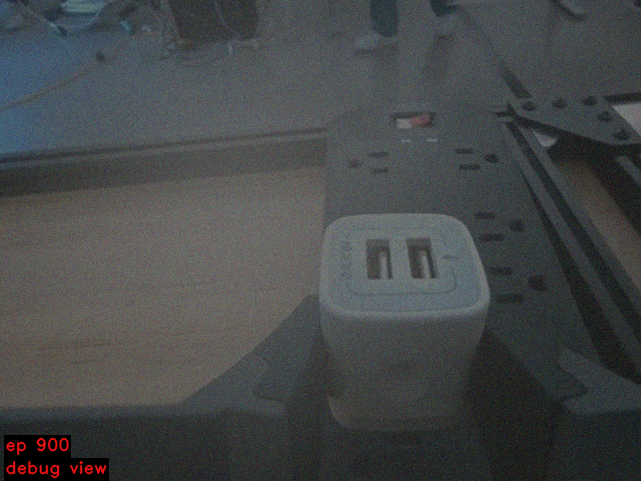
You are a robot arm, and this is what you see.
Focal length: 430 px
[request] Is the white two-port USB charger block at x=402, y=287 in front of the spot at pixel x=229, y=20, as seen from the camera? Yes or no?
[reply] yes
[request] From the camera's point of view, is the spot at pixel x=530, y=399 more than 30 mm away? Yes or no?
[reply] yes
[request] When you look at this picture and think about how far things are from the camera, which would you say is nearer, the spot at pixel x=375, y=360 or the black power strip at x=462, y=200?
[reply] the spot at pixel x=375, y=360
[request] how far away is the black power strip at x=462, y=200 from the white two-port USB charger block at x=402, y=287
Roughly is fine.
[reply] around 121 mm
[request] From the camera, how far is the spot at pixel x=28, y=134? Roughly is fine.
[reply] around 2244 mm
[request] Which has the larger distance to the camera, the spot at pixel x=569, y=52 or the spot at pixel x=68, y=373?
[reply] the spot at pixel x=569, y=52
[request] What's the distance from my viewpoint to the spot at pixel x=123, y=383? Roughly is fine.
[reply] around 193 mm
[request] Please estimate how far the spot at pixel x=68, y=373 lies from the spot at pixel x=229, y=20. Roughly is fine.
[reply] around 2948 mm
